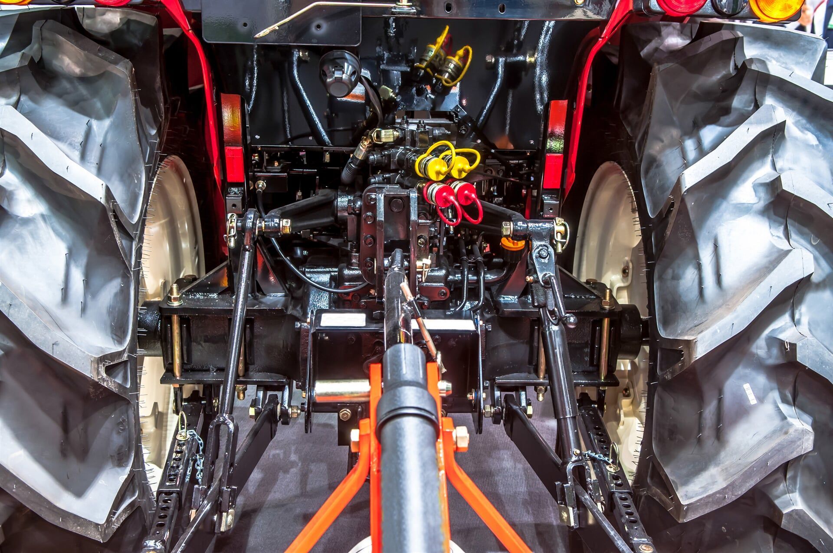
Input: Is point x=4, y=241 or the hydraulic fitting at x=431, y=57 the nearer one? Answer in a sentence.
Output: I'd say point x=4, y=241.
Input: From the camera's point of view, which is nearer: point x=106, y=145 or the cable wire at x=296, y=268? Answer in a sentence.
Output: The closer one is point x=106, y=145.
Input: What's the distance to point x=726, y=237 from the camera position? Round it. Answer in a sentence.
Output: Its depth is about 1.6 m.
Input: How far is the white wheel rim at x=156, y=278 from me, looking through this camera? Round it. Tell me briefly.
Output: Maybe 2.1 m.
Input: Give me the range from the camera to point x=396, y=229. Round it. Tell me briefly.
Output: Depth: 1.8 m.
